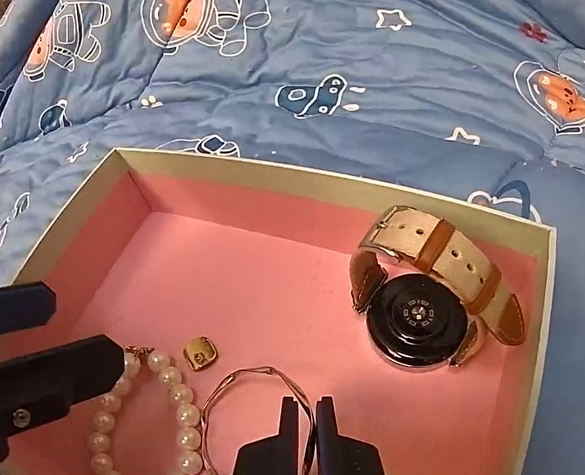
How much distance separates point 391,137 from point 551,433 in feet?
0.567

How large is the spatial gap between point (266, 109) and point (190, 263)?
0.131 m

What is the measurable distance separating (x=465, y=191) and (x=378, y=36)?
0.159m

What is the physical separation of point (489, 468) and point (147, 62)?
1.160ft

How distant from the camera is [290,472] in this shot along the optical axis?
0.250 ft

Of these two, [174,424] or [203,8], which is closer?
[174,424]

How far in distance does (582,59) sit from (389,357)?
10.92 inches

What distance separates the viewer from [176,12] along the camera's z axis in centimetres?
28.6

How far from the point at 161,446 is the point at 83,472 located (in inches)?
1.60

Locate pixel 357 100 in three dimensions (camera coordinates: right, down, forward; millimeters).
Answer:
(43, -93, 261)

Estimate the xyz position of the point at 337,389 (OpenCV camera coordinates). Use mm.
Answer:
(17, 57, 143)

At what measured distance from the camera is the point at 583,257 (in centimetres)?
14.0

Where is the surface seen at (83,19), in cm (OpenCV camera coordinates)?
(-17.6, -19.5, 27.9)

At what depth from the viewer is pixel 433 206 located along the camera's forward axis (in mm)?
134

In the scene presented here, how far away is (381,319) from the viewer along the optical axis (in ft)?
0.493

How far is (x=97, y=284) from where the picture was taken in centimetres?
19.4

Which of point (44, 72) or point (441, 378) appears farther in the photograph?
point (44, 72)

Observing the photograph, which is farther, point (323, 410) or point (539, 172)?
point (539, 172)

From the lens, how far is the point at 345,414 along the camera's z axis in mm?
137

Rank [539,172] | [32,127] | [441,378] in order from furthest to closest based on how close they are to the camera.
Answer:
[32,127] > [539,172] > [441,378]

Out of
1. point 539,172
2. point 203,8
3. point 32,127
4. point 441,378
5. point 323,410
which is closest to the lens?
point 323,410

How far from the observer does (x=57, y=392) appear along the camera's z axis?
85 millimetres

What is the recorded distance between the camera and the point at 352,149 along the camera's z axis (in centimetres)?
22.4
